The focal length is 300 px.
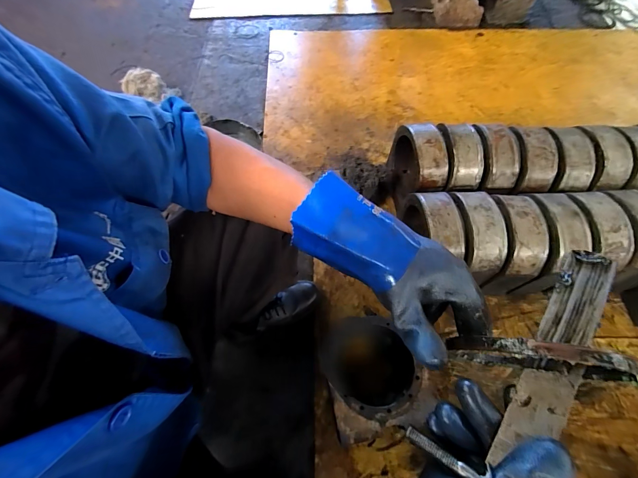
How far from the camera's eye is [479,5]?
1.473 metres

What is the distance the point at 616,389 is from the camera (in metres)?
0.764

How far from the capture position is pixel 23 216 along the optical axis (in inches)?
6.90

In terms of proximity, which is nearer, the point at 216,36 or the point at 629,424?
the point at 629,424

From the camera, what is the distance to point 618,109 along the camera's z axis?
1294 millimetres

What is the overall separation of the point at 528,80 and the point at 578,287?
4.958 ft

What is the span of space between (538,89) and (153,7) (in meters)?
2.053

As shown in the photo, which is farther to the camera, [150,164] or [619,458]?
[619,458]

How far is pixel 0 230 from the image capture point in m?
0.161

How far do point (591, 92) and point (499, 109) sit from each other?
453mm

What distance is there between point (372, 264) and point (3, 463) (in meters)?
0.266

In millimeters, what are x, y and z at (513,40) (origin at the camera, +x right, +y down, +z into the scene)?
(979, -997, 1507)

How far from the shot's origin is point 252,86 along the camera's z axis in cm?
132.1

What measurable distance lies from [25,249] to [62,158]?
107 millimetres

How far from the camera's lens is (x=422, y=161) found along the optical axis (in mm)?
804

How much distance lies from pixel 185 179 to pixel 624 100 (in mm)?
1864

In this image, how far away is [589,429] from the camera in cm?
72.2

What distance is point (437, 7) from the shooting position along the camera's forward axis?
5.254 feet

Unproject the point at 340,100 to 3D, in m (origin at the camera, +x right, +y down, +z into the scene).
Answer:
(0.094, -0.596, 1.290)

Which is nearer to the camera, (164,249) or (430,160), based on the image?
(164,249)

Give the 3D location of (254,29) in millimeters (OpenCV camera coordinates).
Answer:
(-334, -1078, 1547)

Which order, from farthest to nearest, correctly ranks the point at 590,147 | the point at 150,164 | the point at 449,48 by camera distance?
the point at 449,48
the point at 590,147
the point at 150,164

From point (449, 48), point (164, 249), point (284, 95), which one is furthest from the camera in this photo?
point (449, 48)
